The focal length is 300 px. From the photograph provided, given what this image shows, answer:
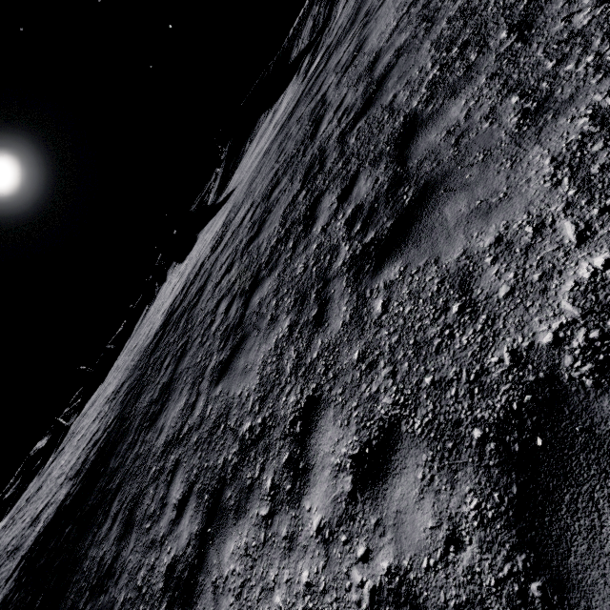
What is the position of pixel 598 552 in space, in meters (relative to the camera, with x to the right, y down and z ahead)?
(1.30, 1.09, 1.35)

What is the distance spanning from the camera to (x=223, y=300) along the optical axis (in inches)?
326

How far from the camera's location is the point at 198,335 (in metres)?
8.76

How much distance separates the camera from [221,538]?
3.77m

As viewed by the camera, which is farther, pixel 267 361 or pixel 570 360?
pixel 267 361

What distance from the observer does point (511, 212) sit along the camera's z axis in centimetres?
247

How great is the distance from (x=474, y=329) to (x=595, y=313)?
677mm

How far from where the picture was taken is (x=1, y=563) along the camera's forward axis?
49.7 feet

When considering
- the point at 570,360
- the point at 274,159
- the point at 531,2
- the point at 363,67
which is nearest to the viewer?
the point at 570,360

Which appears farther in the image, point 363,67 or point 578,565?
point 363,67

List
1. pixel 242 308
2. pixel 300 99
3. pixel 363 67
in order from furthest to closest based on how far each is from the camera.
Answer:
pixel 300 99 > pixel 363 67 > pixel 242 308

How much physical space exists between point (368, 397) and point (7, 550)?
79.3ft

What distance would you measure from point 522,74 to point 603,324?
111 inches

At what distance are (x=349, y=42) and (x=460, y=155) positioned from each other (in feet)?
35.0

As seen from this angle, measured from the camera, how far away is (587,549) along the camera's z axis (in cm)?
138

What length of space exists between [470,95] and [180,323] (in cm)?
1105

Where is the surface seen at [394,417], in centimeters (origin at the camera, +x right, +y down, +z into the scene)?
(72, 92, 248)

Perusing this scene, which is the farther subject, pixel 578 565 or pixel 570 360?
pixel 570 360

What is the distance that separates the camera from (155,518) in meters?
5.65

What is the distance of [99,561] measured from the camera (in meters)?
6.98

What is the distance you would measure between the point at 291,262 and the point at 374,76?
4598 mm

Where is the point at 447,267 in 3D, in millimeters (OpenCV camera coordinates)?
(1278, -338, 2736)

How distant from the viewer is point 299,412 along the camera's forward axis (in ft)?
11.6
